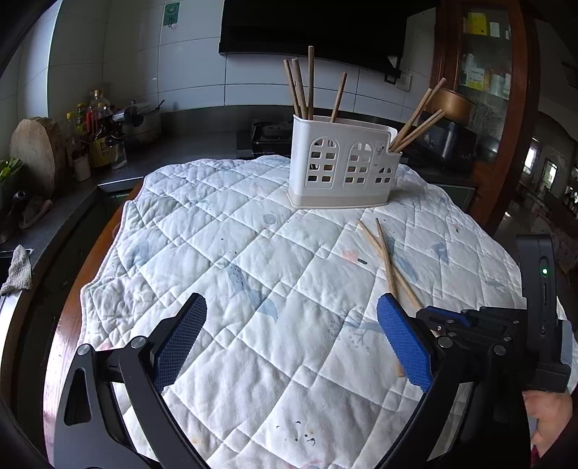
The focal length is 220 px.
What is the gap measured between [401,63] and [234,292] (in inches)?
55.11

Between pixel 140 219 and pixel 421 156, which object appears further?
pixel 421 156

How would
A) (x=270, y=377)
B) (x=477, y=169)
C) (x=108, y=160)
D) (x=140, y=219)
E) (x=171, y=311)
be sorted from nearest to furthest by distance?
(x=270, y=377), (x=171, y=311), (x=140, y=219), (x=108, y=160), (x=477, y=169)

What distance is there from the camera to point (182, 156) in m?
0.631

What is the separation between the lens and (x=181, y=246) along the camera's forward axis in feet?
0.879

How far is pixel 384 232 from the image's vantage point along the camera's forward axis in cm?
33.0

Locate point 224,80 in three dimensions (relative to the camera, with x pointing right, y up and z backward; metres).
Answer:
(-0.308, 0.707, -0.815)

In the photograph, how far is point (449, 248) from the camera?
12.29 inches

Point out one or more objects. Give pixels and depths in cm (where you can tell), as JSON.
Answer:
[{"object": "crossed chopsticks", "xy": [386, 260], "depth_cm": 27.2}, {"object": "pot", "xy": [141, 123], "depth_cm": 63.0}, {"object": "cloth", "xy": [216, 253], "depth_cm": 26.5}, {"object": "rice cooker", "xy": [448, 141], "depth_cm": 75.8}, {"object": "round chopping block", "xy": [34, 152]}, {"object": "wooden cabinet", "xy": [505, 90]}]

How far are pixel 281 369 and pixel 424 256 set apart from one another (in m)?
0.258

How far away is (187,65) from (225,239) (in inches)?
38.16

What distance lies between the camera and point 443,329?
0.155 m

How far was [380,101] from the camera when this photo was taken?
1019 millimetres

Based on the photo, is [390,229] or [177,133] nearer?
[390,229]

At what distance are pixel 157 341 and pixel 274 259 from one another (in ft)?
0.659

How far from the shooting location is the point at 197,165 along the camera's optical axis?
19.48 inches

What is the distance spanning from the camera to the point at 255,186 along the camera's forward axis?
41.4 centimetres

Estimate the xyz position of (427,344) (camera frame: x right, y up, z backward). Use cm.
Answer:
(5.2, -4.3, -6.6)
